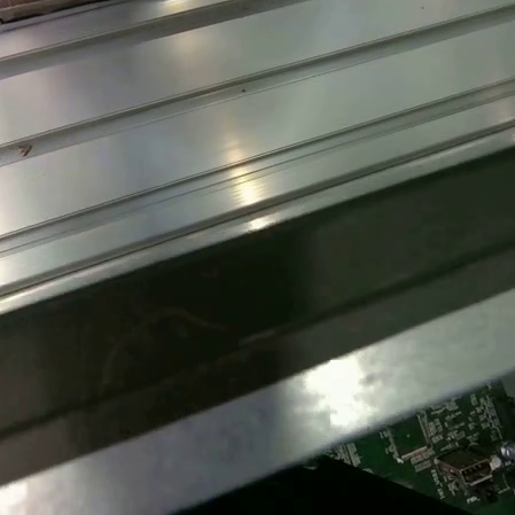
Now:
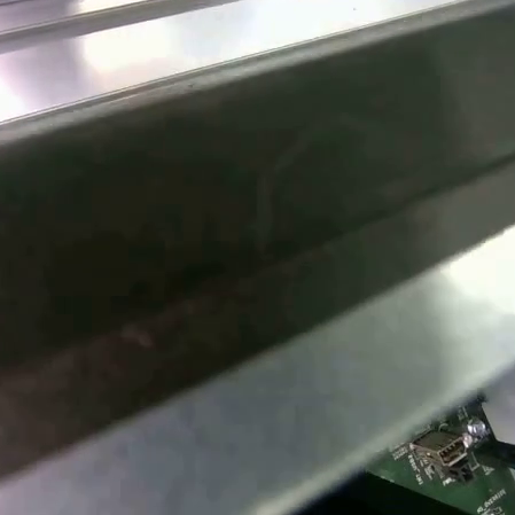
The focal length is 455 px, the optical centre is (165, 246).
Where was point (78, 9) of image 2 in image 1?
[138, 18]
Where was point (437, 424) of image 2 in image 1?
[467, 443]
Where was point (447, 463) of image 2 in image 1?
[469, 483]
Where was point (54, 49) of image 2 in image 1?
[110, 58]
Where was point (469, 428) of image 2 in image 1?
[502, 450]
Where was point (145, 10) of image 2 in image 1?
[200, 17]
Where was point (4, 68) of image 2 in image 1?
[63, 77]
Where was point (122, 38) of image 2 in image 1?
[176, 45]
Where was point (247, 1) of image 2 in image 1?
[305, 4]
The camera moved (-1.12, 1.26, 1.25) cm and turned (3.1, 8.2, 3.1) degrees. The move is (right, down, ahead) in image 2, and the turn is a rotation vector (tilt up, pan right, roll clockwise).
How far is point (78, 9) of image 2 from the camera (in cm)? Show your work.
In image 1: (138, 18)
Lens distortion: small
With the camera's turn undone = (138, 18) rotated by (-3.1, -8.2, -3.1) degrees = (61, 47)
Shift in y = 47 - 9 = 38 px
Pixels from centre = 47 - 246 = -199 px
Depth = (focal length * move down - pixels from centre * move ahead) / shift = (455 * 1.26 - (-199) * 1.25) / 38 = (573.3 - (-248.75)) / 38 = 822.05 / 38 = 21.6 cm
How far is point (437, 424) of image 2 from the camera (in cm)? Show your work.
In image 1: (467, 443)
Lens distortion: too large to triangulate
Depth by eye ≈ 19.6 cm
